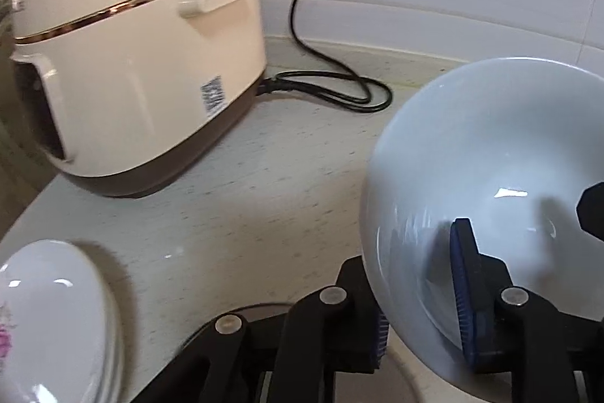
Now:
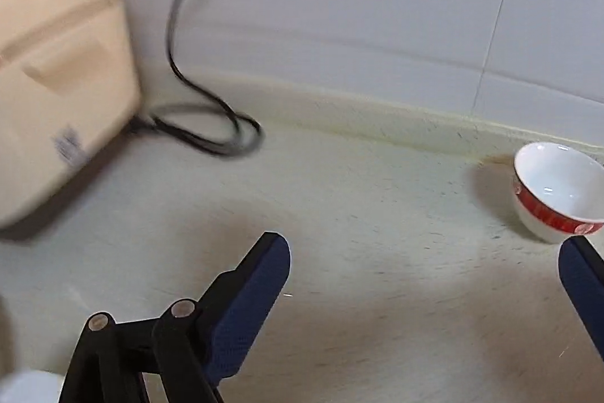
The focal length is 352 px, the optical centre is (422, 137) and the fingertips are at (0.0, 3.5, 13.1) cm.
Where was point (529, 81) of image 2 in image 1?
out of view
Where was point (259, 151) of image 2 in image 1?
[391, 106]
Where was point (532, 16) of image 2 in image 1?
out of view
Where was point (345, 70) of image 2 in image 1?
[466, 39]
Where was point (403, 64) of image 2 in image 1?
[517, 35]
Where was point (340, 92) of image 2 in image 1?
[461, 58]
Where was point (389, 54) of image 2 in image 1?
[505, 26]
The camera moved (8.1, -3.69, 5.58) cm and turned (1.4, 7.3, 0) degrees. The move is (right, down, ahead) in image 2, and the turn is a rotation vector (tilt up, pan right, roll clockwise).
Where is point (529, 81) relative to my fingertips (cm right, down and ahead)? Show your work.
Same point in image 1: out of view, so can't triangulate
Estimated depth ≈ 35.4 cm
Right of the camera ≈ 11.2 cm
Down from the camera ≈ -5.9 cm
Offset = (right, down, depth) − fingertips = (11.2, -5.9, 35.4) − (0.0, 3.5, 13.1) = (11.2, -9.4, 22.3) cm
Between the fingers? no
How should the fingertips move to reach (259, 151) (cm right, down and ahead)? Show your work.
Same point in image 1: (391, 106)
Lens distortion: too large to triangulate
Estimated depth ≈ 32.4 cm
Right of the camera ≈ -16.2 cm
Down from the camera ≈ 1.3 cm
Offset = (right, down, depth) − fingertips = (-16.2, 1.3, 32.4) − (0.0, 3.5, 13.1) = (-16.2, -2.2, 19.3) cm
Between the fingers? no
